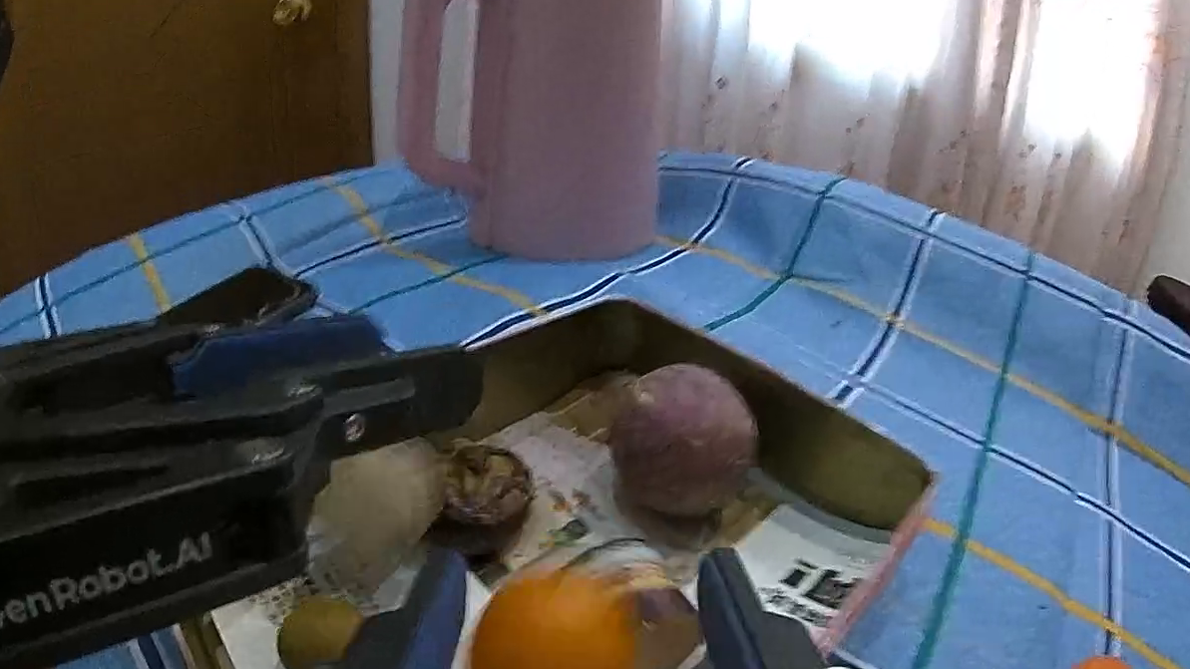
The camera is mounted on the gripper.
Looking at the image, the metal tray at pixel (x=779, y=401) is positioned relative to the orange at pixel (x=557, y=655) in this vertical direction: up.
The round purple fruit at pixel (x=684, y=441), when compared with the brown husked fruit at pixel (x=487, y=481) in the photo, sits on the right.
Horizontally in the image, the orange at pixel (x=557, y=655) is, relative to the small yellow-green fruit at pixel (x=318, y=630), to the right.
The brown husked fruit at pixel (x=487, y=481) reaches the pale brown cut fruit at pixel (x=382, y=505) after moving, by the camera's directions, 0.026 meters left, 0.005 meters down and 0.025 meters back.
The metal tray at pixel (x=779, y=401) lies, in relation to the brown husked fruit at pixel (x=487, y=481), on the right side of it in the image.
Distance to the camera of the orange at pixel (x=557, y=655), compared with the round purple fruit at pixel (x=684, y=441): closer.
